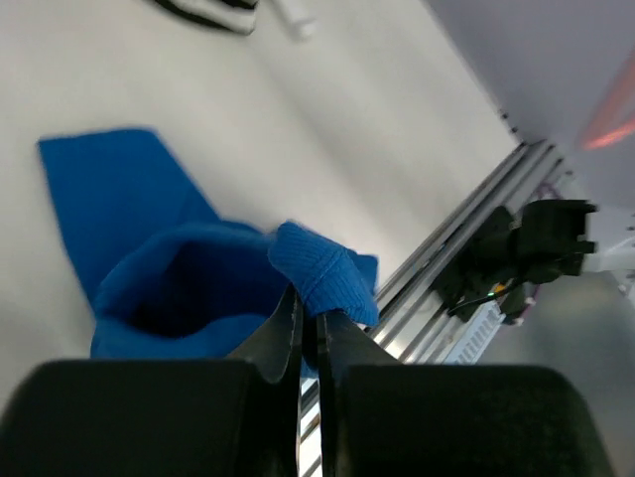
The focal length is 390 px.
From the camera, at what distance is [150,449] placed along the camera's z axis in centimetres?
3.0

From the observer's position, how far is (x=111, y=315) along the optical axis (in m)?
0.301

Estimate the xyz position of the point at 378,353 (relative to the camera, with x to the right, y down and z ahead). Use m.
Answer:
(0.013, 0.024, 0.083)

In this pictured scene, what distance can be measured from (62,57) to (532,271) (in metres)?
0.539

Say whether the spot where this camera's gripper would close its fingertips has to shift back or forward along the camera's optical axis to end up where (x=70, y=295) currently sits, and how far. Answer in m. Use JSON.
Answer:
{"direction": "forward", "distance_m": 0.172}

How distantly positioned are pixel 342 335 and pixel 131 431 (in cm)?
6.6

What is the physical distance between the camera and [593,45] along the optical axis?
57.4 centimetres

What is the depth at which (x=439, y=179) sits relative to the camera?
0.548m

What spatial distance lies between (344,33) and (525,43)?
1.068 feet

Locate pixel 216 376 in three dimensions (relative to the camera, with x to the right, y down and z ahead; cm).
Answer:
(-0.9, 1.2, 3.3)

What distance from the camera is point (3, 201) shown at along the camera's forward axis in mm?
314

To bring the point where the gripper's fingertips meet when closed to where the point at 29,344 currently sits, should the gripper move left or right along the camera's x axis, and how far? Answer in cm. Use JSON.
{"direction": "left", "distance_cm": 22.7}

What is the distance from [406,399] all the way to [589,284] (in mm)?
771

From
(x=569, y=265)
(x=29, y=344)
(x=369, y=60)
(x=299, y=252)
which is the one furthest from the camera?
(x=369, y=60)

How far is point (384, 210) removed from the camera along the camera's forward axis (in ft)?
1.610

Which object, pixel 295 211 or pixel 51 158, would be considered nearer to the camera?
pixel 51 158

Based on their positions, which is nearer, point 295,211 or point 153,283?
point 153,283

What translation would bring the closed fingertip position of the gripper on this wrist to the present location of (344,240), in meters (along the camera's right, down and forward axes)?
(0.032, -0.021, 0.304)

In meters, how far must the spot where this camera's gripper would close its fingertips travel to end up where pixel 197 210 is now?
0.246

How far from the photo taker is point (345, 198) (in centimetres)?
46.8

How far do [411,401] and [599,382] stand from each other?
2.458 ft

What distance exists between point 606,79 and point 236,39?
0.556 m

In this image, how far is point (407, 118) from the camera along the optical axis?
0.545 meters

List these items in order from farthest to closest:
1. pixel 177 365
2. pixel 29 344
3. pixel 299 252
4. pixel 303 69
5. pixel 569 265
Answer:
1. pixel 303 69
2. pixel 569 265
3. pixel 29 344
4. pixel 299 252
5. pixel 177 365

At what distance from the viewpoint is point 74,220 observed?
1.062 feet

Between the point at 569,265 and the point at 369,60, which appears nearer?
the point at 569,265

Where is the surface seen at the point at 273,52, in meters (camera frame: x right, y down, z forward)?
(-0.055, -0.230, 0.467)
